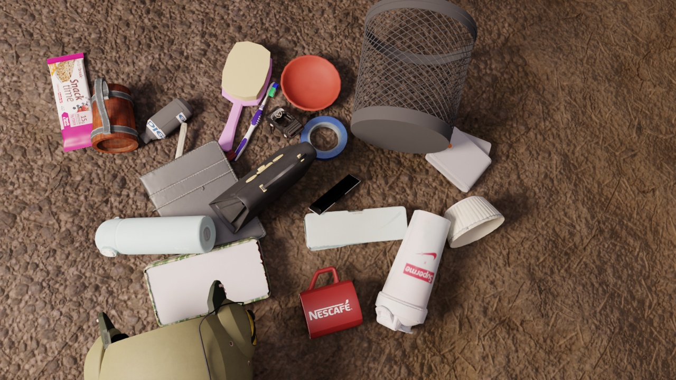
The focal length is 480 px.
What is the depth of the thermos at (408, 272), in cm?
89.4
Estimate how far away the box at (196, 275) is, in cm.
86.9
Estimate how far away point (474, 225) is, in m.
0.906
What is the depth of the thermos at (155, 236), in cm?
85.1
